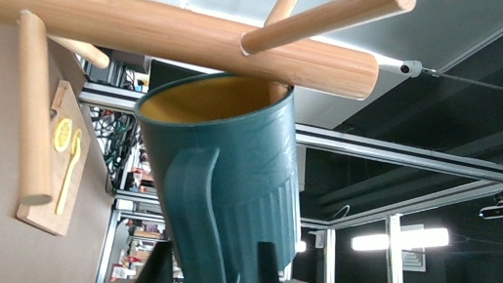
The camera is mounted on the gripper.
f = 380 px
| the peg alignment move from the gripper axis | Right: 1.5 inches, up: 3.9 inches |
